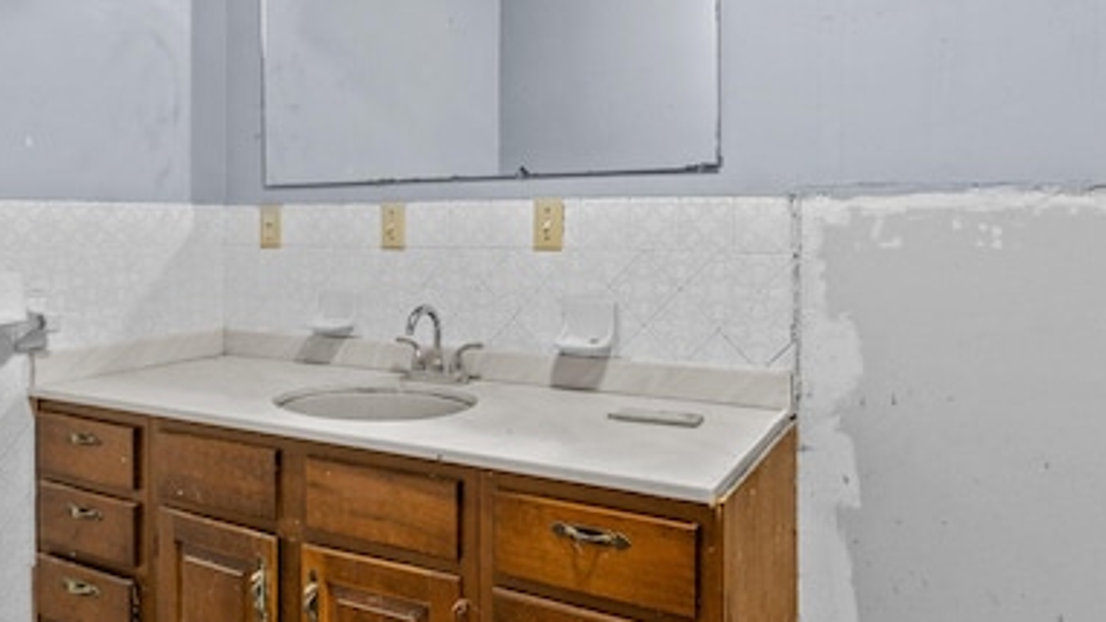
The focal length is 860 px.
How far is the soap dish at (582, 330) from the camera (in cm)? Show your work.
Endpoints: (559, 326), (617, 326)
Real size ≈ 12.5 cm
Size in pixels = 617 - 559 = 58 px
Depth = focal length · real size / size in pixels = 860 · 12.5 / 58 = 185.3 cm
